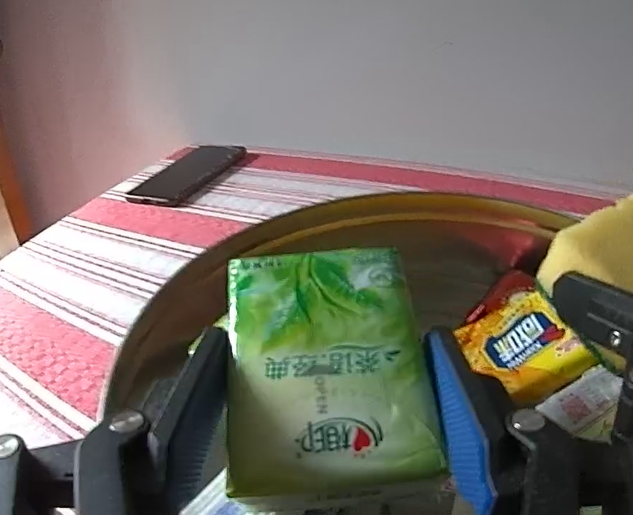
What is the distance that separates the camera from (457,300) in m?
0.23

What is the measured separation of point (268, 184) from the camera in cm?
43.6

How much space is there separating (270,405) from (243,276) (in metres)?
0.04

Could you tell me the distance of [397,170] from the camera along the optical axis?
45.5 cm

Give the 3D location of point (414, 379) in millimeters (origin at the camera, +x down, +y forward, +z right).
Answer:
(30, 100, 23)

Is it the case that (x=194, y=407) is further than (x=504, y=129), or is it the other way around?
(x=504, y=129)

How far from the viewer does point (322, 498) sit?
0.09 m

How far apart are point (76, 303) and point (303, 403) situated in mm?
245

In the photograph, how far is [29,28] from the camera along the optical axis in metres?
0.57

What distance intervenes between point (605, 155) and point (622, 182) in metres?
0.04

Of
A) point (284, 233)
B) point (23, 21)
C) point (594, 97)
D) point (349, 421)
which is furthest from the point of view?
point (23, 21)

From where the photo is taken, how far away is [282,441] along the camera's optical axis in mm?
92

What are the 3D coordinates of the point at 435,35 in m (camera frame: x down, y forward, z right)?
(-0.225, 0.394, 0.121)

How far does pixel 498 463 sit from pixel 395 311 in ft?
0.17

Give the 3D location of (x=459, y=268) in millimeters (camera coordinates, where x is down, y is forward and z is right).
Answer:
(7, 239, 81)

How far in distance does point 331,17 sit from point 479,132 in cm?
20.2

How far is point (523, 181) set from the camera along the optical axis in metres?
0.42

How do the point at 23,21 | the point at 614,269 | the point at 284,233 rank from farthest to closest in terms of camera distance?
the point at 23,21 > the point at 284,233 > the point at 614,269

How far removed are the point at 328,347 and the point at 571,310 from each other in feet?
0.26

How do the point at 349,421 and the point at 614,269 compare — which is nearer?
the point at 349,421

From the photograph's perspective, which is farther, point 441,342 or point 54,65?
point 54,65

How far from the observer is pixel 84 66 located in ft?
1.88

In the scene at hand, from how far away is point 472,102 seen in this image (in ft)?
1.37
